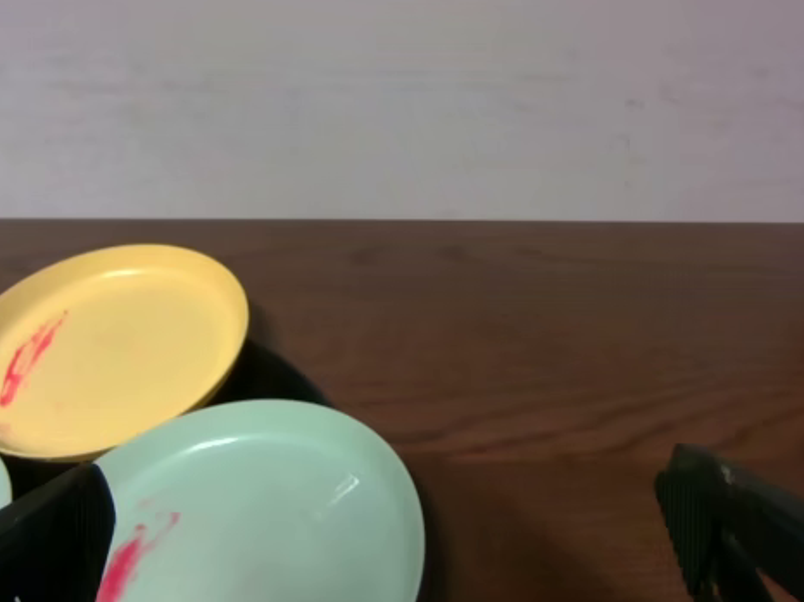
Question: For the next grasp on the yellow plate at [100, 351], shift left or shift right?
A. right
B. left
Answer: B. left

Question: With 45 cm more along my pointing direction, would I still be short of the yellow plate at [100, 351]?
A. Yes
B. No
Answer: B. No

